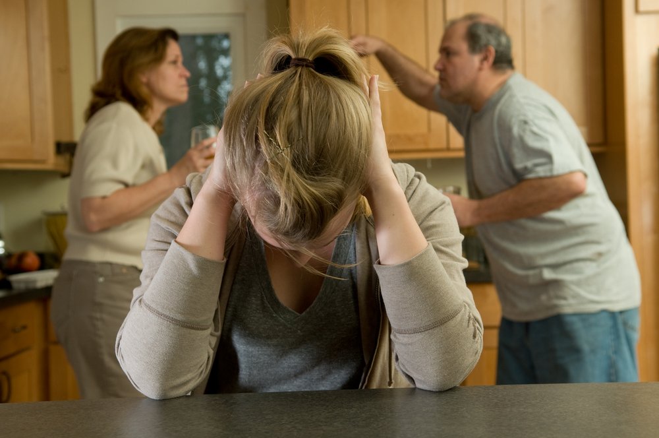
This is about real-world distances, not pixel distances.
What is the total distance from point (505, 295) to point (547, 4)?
1.47 meters

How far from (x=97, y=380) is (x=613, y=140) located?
7.13ft

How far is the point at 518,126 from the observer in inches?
74.4

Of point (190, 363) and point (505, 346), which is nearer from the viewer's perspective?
point (190, 363)

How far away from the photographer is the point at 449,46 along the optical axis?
7.12ft

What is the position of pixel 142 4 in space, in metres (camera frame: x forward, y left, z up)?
(3.34, 0.90, 1.04)

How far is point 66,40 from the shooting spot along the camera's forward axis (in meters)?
3.26

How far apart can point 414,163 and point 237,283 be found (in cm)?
242

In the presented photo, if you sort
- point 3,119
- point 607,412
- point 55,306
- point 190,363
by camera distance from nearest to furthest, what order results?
point 607,412, point 190,363, point 55,306, point 3,119

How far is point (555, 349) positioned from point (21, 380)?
6.15ft

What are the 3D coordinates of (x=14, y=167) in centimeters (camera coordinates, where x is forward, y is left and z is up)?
(270, 123, 20)

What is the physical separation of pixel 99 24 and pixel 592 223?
248 cm

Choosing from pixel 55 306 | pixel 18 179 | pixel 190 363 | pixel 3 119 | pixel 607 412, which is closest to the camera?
pixel 607 412

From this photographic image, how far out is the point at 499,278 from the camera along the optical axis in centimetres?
205

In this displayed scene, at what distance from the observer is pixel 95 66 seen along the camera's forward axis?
3.32 meters

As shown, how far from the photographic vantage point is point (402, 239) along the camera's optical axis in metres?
0.87

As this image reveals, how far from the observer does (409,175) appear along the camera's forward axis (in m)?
1.02

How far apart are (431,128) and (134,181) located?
1.42 metres

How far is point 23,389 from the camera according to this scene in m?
2.54

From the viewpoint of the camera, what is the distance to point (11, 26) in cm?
264

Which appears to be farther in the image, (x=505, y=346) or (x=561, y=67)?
(x=561, y=67)

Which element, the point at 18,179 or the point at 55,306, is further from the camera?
the point at 18,179

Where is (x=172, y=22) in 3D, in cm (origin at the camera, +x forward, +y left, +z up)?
(335, 76, 96)
